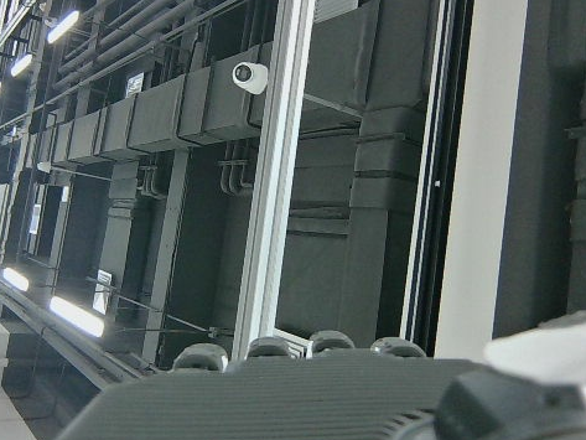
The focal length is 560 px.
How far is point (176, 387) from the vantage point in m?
0.106

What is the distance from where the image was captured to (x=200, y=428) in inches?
3.74

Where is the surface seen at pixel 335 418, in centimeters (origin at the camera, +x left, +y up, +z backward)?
(-0.7, -3.4, -9.8)

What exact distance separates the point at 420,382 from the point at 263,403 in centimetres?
3.1

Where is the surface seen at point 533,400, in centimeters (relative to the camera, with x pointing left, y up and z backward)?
(-3.4, -2.6, -8.1)

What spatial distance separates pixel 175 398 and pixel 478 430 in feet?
0.172

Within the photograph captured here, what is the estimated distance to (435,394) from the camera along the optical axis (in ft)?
0.340

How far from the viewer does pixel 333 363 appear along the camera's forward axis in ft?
0.391

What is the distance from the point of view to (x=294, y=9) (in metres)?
1.186

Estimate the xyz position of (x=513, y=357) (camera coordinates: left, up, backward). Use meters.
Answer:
(-0.034, -0.021, -0.088)

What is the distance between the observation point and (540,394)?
83 millimetres

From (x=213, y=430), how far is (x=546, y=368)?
53 mm

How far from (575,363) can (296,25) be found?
118.7 centimetres

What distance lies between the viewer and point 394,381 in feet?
0.358

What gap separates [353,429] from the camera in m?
0.094

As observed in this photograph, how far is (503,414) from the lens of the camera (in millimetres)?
80
